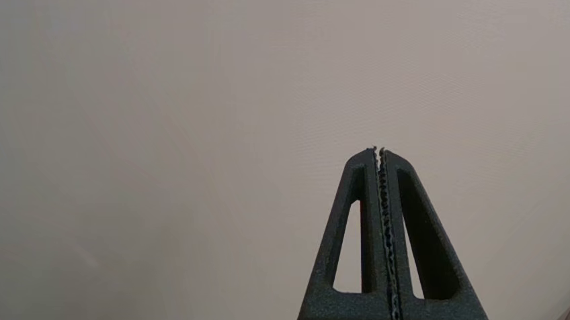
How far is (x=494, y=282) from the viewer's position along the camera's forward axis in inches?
22.82

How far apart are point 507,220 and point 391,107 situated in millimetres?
233

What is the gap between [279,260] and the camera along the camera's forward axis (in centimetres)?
53.3

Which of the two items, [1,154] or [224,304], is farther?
[224,304]

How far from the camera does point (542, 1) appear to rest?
32.2cm

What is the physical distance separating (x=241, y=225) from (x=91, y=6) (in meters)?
0.26

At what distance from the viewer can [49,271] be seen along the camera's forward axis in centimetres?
54.3

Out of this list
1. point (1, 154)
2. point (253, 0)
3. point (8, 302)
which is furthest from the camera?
point (8, 302)

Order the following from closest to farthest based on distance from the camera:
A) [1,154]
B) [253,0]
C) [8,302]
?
[253,0] → [1,154] → [8,302]

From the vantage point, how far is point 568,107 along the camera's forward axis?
1.263 ft

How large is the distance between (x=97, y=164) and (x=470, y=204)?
1.291 feet

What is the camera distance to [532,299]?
0.62 meters

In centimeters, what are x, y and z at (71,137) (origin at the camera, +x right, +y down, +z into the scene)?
(-19.0, -2.0, 41.3)

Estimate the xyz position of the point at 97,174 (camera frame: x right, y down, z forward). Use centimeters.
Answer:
(-18.0, 1.5, 44.1)

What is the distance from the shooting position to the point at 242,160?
429 mm

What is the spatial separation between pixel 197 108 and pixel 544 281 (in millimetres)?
543

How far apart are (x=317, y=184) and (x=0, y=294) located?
0.44 m

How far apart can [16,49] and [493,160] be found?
43.5 cm

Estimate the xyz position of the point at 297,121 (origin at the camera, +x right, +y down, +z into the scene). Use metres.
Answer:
(0.012, -0.035, 0.399)

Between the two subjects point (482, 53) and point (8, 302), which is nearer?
point (482, 53)

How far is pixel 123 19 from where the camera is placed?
0.34 m

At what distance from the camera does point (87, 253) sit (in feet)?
1.71

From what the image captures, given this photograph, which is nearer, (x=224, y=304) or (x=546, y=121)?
(x=546, y=121)
